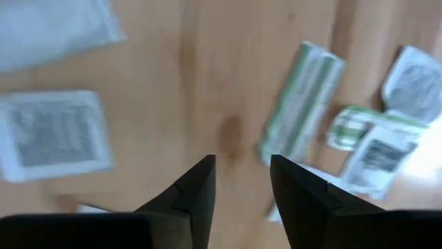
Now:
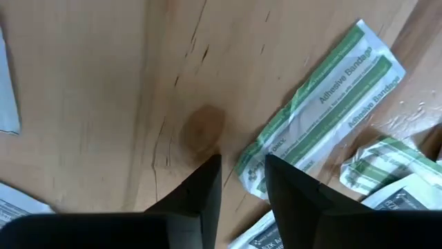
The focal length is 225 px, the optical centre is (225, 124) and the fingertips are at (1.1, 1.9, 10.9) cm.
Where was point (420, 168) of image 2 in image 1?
[379, 120]
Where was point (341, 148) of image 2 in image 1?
[322, 121]
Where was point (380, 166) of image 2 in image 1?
[352, 126]
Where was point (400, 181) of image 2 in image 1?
[371, 134]
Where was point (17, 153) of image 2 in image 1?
[110, 184]
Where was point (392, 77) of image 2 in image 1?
[338, 66]
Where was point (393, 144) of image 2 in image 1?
[355, 109]
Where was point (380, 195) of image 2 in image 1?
[362, 148]
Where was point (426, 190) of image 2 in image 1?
[390, 134]
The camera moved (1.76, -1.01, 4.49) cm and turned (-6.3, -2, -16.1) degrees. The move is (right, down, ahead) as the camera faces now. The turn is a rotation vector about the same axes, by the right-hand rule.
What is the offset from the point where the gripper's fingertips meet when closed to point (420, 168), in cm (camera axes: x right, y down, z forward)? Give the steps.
Same point in image 1: (379, 120)
Lens distortion: small
With the camera's turn undone = (379, 120) rotated by (6.3, 2, 16.1) degrees = (389, 140)
Disparity in x = 389 - 420 = -31 px
Pixels from centre = 389 - 225 = 164 px
Depth = (focal length · move right - pixels from centre · move ahead) / disparity = (225 · 1.76 - 164 · 4.49) / (-31) = (396 - 736.36) / (-31) = -340.36 / (-31) = 11.0 cm
Right of the camera ≈ 9.7 cm
Down from the camera ≈ 2.2 cm
Offset = (right, down, depth) - fingertips = (9.7, 2.2, 11.0) - (1.1, 1.9, 10.9) = (8.6, 0.3, 0.1) cm
Would closing now pinch that exact spot? no
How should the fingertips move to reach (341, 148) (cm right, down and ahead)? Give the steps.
Same point in image 1: (322, 121)
Lens distortion: small
With the camera's turn undone = (322, 121) rotated by (6.3, 2, 16.1) degrees = (332, 125)
Disparity in y = 125 - 148 = -23 px
Pixels from centre = 125 - 124 = 1 px
Depth = (focal length · move down - pixels from centre · move ahead) / disparity = (225 · (-1.01) - 1 · 4.49) / (-23) = (-227.25 - 4.49) / (-23) = -231.74 / (-23) = 10.1 cm
Right of the camera = (x - centre x) · depth / focal length = (341 - 225) · 10.1 / 225 = 5.2 cm
Down from the camera = (y - centre y) · depth / focal length = (148 - 124) · 10.1 / 225 = 1.1 cm
Offset = (right, down, depth) - fingertips = (5.2, 1.1, 10.1) - (1.1, 1.9, 10.9) = (4.1, -0.8, -0.8) cm
Would closing now pinch that exact spot? maybe
